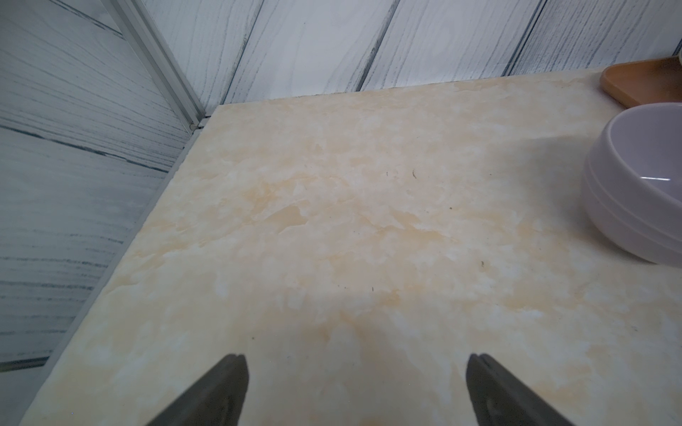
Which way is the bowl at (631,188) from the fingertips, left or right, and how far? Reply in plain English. 0.16 meters right, approximately.
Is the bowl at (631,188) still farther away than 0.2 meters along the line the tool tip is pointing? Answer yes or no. no
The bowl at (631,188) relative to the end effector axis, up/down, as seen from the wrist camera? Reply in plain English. I'd say 0.04 meters up.
